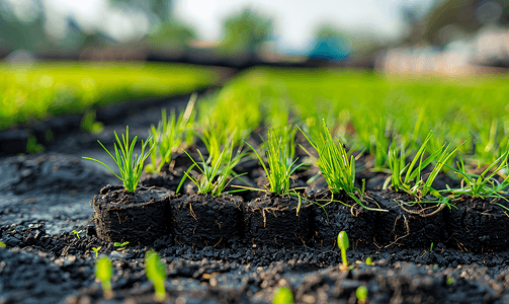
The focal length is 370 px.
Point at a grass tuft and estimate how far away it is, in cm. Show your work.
Pixel: (126, 160)
Endpoints: (125, 127), (133, 192)
Apparent size = sqrt((133 - 125)^2 + (192 - 127)^2) = 65 px
True size ≈ 3.8 cm
Depth = focal length * true size / apparent size = 370 * 3.8 / 65 = 21.6 cm
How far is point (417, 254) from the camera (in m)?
0.203
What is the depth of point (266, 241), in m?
0.208
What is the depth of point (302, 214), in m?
0.203
